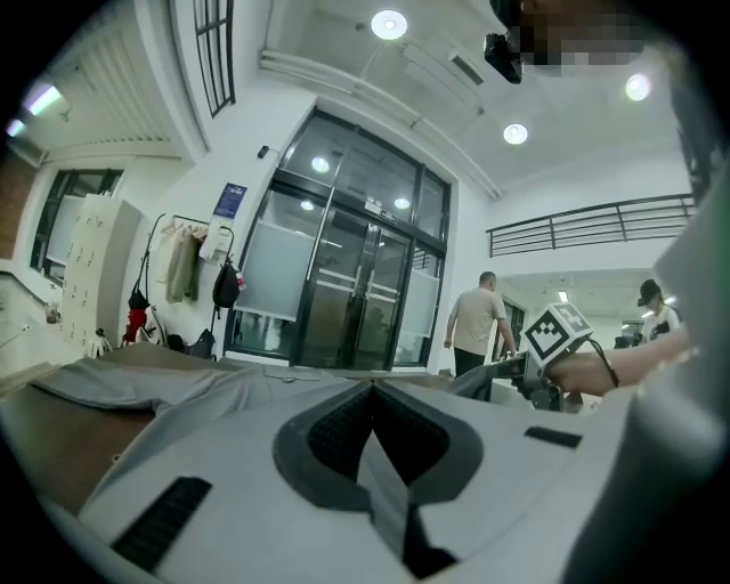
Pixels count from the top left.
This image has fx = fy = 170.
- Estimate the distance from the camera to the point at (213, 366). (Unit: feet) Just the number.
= 1.2
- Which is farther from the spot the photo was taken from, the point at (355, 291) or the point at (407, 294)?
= point at (407, 294)
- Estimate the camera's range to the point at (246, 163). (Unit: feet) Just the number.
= 5.4
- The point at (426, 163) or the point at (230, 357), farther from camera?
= point at (426, 163)
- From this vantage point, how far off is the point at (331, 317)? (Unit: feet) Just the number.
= 8.3
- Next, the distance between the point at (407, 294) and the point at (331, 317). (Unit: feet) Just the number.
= 4.7
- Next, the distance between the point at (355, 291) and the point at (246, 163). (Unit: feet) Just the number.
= 7.8
